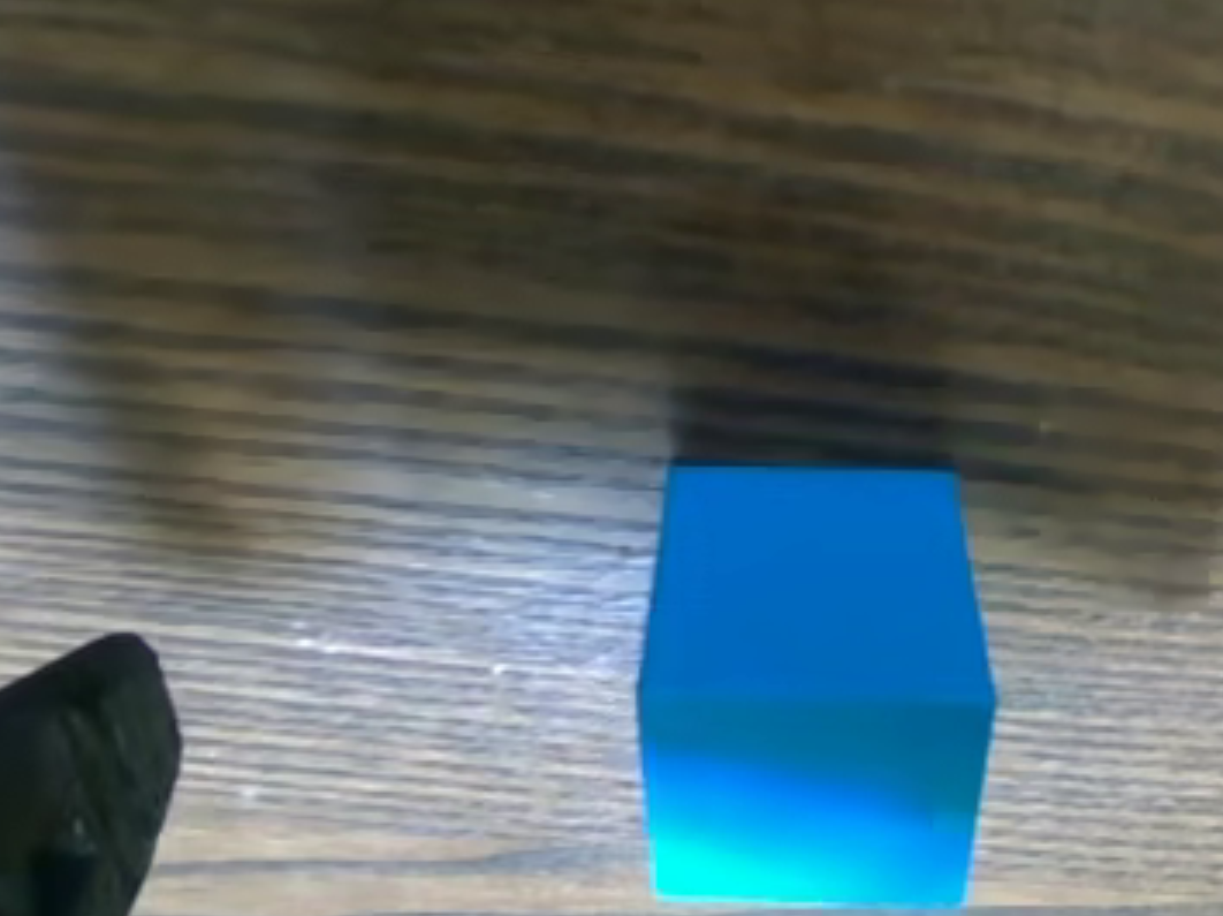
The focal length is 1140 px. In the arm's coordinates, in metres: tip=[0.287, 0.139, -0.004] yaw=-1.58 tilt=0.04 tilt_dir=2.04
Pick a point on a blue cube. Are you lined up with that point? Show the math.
Blue cube: at (817, 696)
Going straight down, the gripper lands at: (709, 708)
Gap right in the image ≈ 0.008 m
Gap up in the image ≈ 0.016 m
Image right, in the arm's axes = (cos(yaw), sin(yaw)) = (cos(-1.58), sin(-1.58)) = (-0.009, -1.000)
Image up, in the arm's axes = (-sin(yaw), cos(yaw)) = (1.000, -0.009)
Move = gap right × image right + gap up × image up = 0.008 × (-0.009, -1.000) + 0.016 × (1.000, -0.009) = (0.016, -0.008) m
New position = tip + move = (0.287, 0.139) + (0.016, -0.008) = (0.303, 0.131) m
Distance to move = √(0.016² + (-0.008)²) = 0.018 m
Lined up (within 0.02 m)? 0.018 < 0.02, so yes
